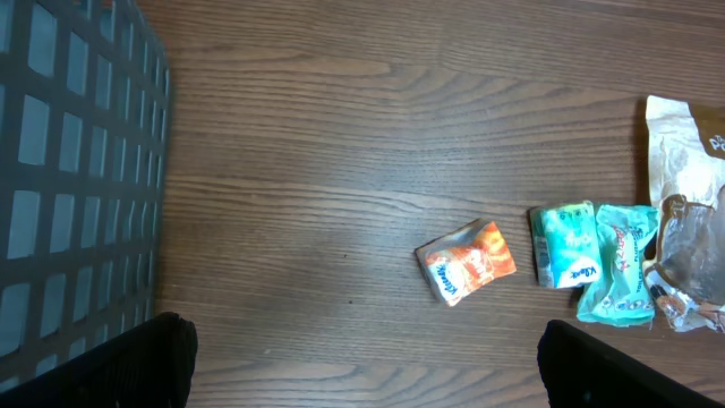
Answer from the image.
**Which way must the camera pan, right or left, for the grey plastic basket @ (x=86, y=92) to leave the frame without ever passing the middle?**
right

**Is a right pan the correct fix for the grey plastic basket @ (x=86, y=92) being off-centre?**
no

